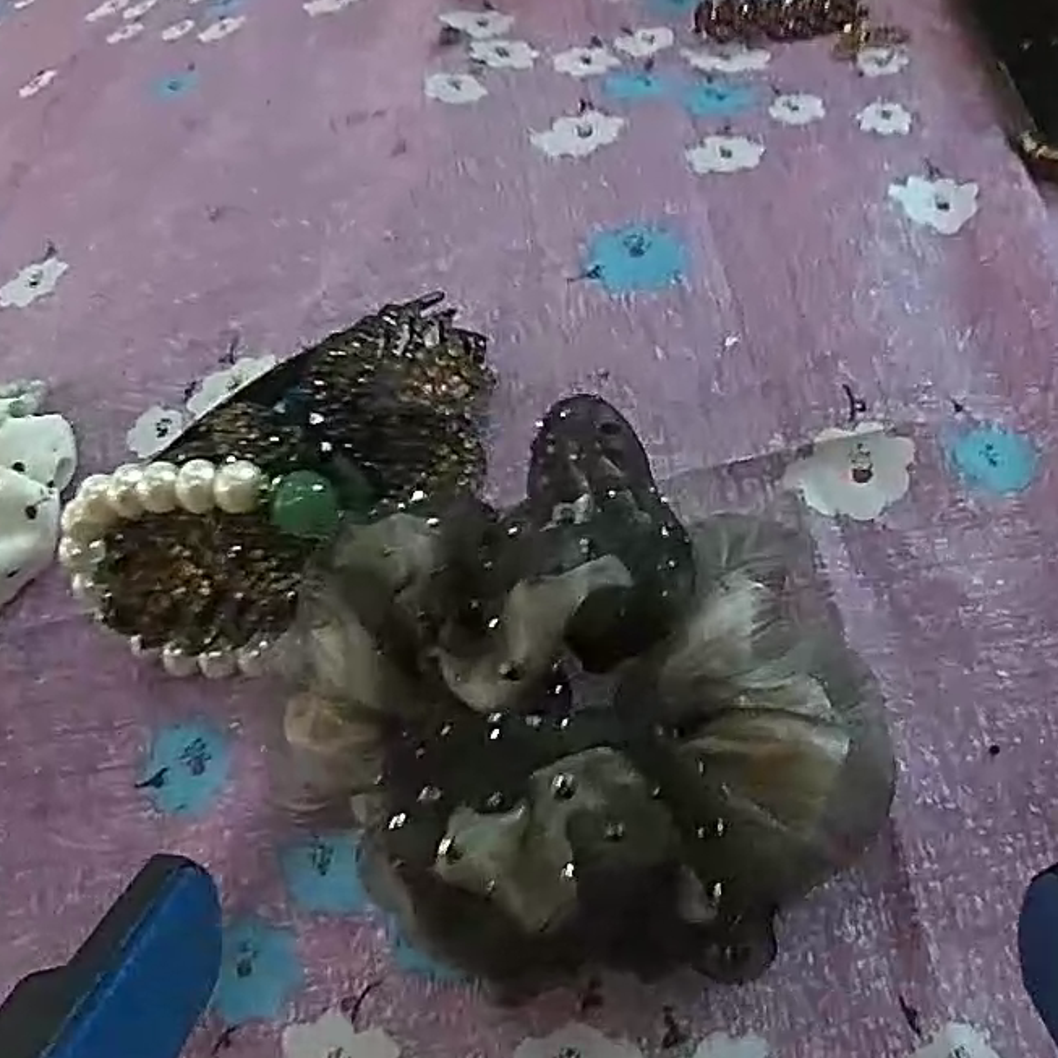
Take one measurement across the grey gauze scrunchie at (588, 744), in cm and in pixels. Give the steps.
True size ≈ 8.9 cm
Edges: (457, 496), (741, 979)
Size in the image = √((741 − 457)² + (979 − 496)²) = 560 px
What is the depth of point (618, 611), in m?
0.146
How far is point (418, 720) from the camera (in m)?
0.149
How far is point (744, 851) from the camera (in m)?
0.139
